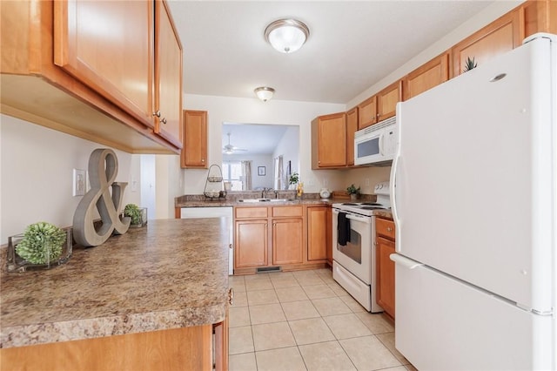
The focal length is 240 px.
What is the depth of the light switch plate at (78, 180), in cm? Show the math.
Edges: (79, 169), (79, 196)
Physical size ≈ 12.1 cm
Apparent size = 196 - 169 = 27 px
Distance = focal length * physical size / apparent size = 240 * 12.1 / 27 = 107.6 cm
